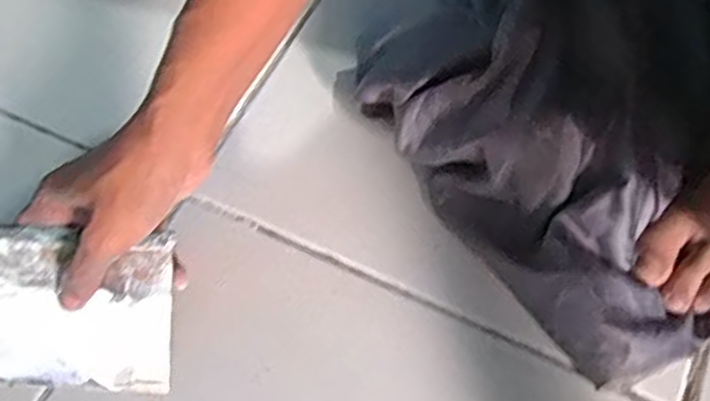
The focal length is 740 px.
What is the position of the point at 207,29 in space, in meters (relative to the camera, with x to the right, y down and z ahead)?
(-0.069, -0.080, 0.348)

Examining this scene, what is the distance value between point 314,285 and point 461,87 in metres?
0.14

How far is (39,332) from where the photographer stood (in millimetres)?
402

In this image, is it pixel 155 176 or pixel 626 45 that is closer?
pixel 155 176

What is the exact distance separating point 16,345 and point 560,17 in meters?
0.36

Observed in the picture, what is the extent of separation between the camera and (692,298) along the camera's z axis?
0.43 m

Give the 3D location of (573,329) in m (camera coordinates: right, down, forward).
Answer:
(0.119, 0.070, 0.410)

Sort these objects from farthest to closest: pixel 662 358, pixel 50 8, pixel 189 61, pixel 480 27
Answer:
pixel 50 8, pixel 480 27, pixel 662 358, pixel 189 61

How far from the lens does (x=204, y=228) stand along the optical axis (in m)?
0.46

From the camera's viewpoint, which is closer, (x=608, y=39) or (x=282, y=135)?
(x=608, y=39)

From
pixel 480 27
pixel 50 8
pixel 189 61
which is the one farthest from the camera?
pixel 50 8

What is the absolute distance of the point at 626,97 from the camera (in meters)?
0.42

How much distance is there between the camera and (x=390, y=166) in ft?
1.57

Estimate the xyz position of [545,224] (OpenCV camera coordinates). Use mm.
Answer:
(109, 14, 430)

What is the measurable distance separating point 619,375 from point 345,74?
0.857 feet

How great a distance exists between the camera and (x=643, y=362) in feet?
1.32

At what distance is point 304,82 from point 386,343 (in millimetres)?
191

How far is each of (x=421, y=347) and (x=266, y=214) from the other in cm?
12.9

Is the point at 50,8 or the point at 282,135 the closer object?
the point at 282,135

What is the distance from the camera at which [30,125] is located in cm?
49.8

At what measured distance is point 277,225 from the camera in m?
0.46

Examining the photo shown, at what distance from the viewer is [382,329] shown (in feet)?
1.40

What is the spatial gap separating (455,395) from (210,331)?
0.14 meters
